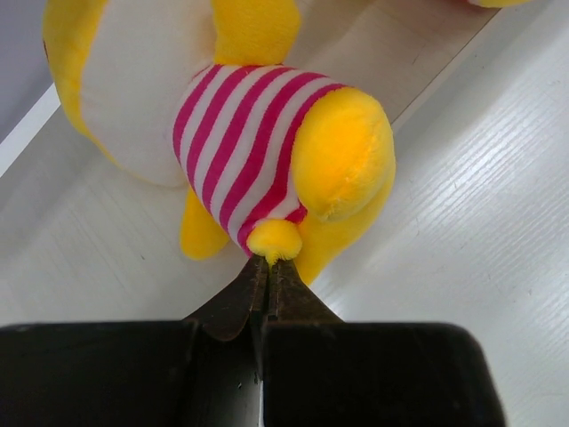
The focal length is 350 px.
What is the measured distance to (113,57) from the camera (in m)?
0.13

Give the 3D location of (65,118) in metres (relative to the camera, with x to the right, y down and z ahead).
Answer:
(-0.161, -0.072, 0.250)

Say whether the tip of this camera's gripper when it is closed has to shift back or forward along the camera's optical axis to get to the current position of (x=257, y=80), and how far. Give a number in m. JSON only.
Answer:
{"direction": "back", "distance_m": 0.019}

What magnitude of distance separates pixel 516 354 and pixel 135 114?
0.790 ft

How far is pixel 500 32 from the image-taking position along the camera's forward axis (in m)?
0.23

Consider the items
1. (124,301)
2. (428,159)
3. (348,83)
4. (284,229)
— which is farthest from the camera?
(428,159)

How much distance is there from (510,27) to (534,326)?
193 mm

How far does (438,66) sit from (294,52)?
3.14 inches

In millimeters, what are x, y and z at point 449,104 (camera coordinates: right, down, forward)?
(110, -77, 234)

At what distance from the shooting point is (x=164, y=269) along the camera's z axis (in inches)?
8.14

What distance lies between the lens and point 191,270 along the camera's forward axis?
201mm

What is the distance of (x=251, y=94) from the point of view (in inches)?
5.07

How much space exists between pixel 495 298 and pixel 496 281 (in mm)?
10

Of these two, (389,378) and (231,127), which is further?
(231,127)

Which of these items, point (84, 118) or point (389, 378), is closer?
point (389, 378)

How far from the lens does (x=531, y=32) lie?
8.86 inches

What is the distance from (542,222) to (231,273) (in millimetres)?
187

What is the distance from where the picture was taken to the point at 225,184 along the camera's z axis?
13.6 cm

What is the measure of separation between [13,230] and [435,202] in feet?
0.97

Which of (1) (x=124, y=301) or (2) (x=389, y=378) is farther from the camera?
(1) (x=124, y=301)

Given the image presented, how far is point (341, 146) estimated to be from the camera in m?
0.11

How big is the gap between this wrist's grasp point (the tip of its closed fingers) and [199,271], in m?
0.07

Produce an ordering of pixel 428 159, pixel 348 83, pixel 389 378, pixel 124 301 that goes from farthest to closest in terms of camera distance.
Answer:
pixel 428 159 → pixel 124 301 → pixel 348 83 → pixel 389 378

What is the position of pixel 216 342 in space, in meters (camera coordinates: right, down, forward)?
(-0.008, 0.014, 0.041)

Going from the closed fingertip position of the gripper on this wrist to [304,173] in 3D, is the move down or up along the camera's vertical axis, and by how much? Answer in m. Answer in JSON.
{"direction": "up", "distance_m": 0.031}

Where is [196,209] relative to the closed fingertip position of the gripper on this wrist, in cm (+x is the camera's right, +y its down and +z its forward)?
(-4.0, -2.1, 2.5)

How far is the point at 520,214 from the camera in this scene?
21.1 cm
